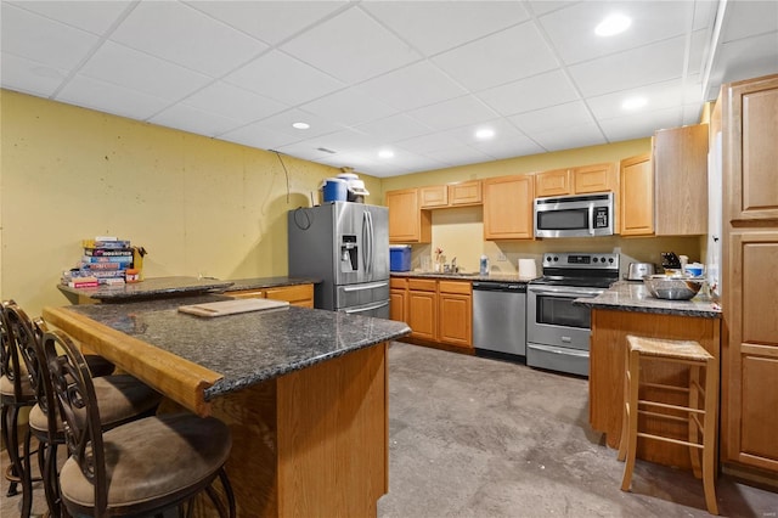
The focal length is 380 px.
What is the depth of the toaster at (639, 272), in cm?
376.8
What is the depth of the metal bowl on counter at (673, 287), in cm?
224.8
